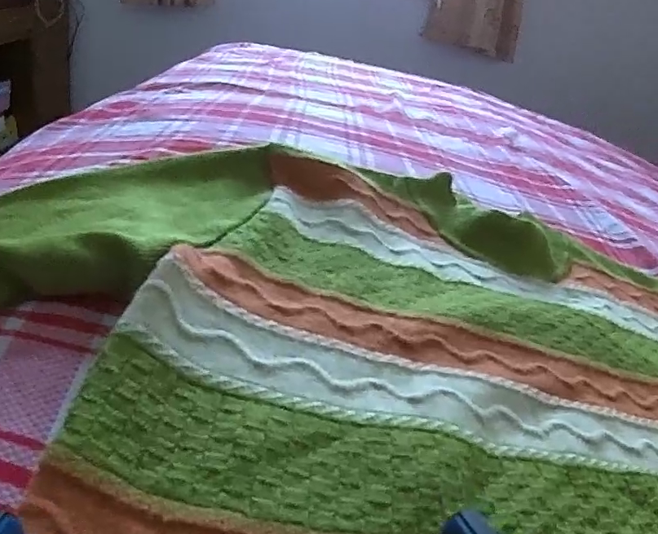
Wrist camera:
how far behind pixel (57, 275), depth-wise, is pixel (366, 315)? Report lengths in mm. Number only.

48

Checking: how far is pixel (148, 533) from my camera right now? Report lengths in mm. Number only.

113

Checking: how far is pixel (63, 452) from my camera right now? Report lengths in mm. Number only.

120

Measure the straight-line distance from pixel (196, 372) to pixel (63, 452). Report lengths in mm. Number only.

56

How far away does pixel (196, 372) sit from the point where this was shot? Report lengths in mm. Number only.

165

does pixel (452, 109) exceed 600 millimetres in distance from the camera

Yes.

